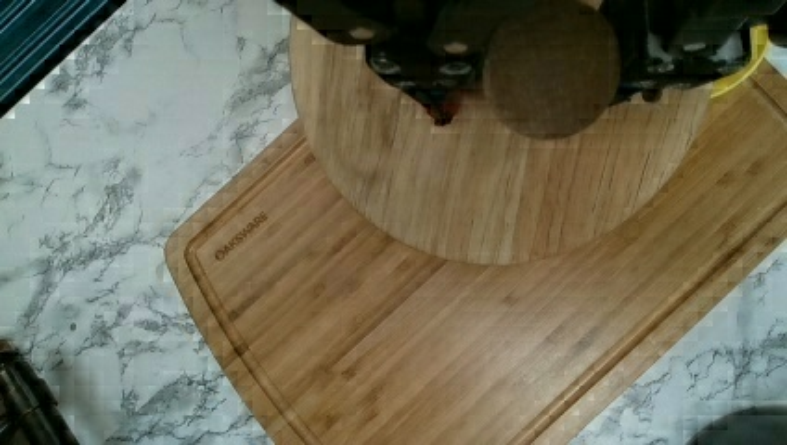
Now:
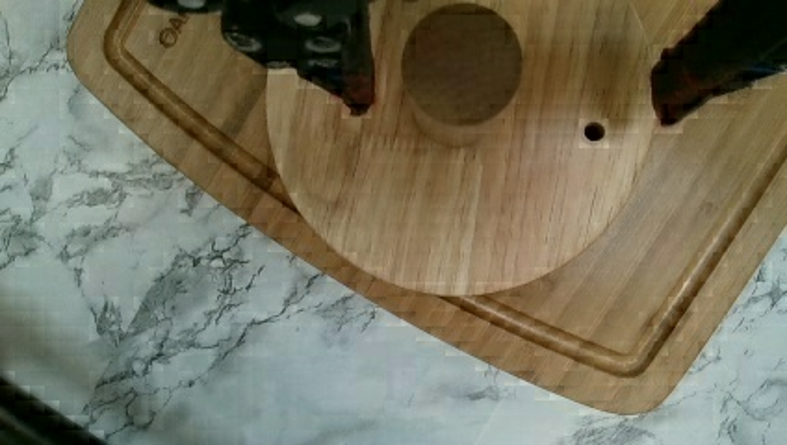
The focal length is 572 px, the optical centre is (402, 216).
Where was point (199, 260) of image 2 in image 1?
[192, 382]
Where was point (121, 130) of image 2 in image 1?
[177, 294]
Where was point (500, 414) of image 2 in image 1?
out of view
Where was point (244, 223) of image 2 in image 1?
[221, 370]
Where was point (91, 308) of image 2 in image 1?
[123, 390]
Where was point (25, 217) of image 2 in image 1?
[108, 324]
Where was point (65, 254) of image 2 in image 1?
[122, 353]
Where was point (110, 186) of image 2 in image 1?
[161, 322]
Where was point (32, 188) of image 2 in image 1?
[119, 308]
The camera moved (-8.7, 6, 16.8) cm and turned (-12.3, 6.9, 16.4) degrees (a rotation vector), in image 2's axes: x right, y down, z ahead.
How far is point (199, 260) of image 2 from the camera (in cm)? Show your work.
Same point in image 1: (192, 382)
Lens distortion: small
With the camera's turn undone = (192, 382) rotated by (12.3, -6.9, -16.4) degrees = (163, 322)
Disparity in y = 322 - 260 = 62 px
Pixels from centre = 322 - 216 = 106 px
Depth = (focal length · move down - pixels from centre · move ahead) / disparity = (572 · 6 - 106 · 16.8) / 62 = (3432 - 1780.8) / 62 = 1651.2 / 62 = 26.6 cm
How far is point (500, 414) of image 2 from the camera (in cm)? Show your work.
Same point in image 1: out of view, so can't triangulate
Estimated depth ≈ 26.0 cm
